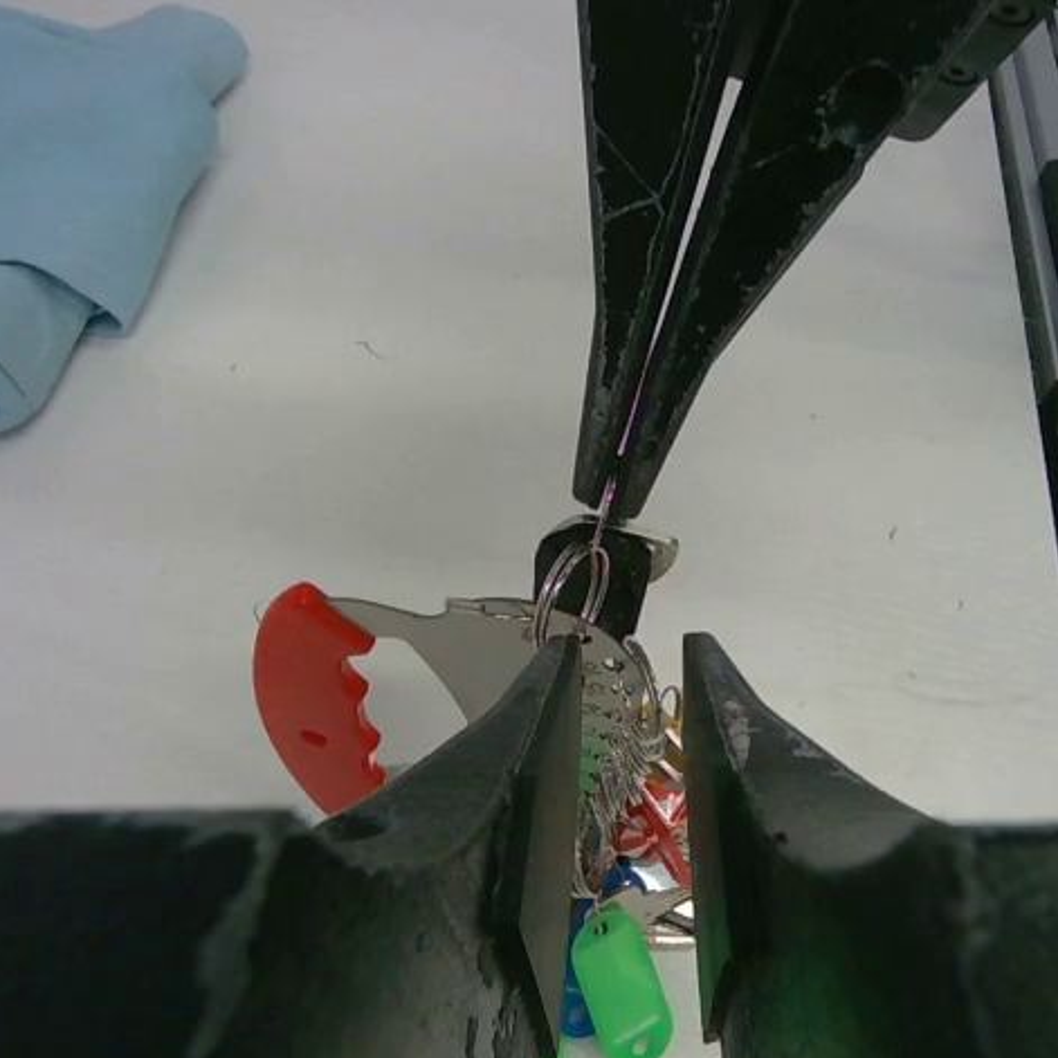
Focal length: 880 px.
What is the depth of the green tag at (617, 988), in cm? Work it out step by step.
Actual size: about 2.1 cm
Endpoints: (584, 999), (657, 975)
Size in the image = sqrt((657 - 584)^2 + (999 - 975)^2) = 77 px
Distance from the camera = focal length * actual size / size in the image = 880 * 2.1 / 77 = 24.0 cm
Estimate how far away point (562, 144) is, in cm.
48.4
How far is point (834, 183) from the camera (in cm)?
10.6
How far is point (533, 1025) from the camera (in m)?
0.087
